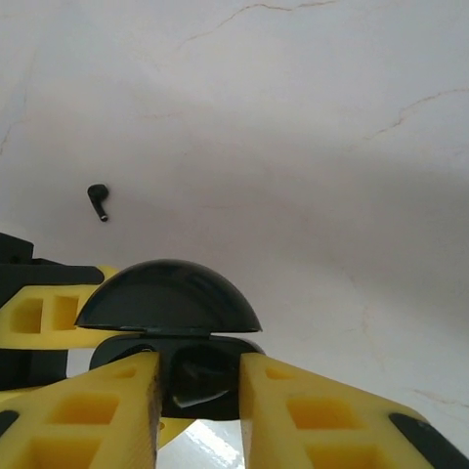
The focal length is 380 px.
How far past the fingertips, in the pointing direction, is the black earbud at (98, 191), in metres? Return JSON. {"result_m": 0.229}
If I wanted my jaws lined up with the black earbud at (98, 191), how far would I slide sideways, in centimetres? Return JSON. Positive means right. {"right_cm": -8.4}
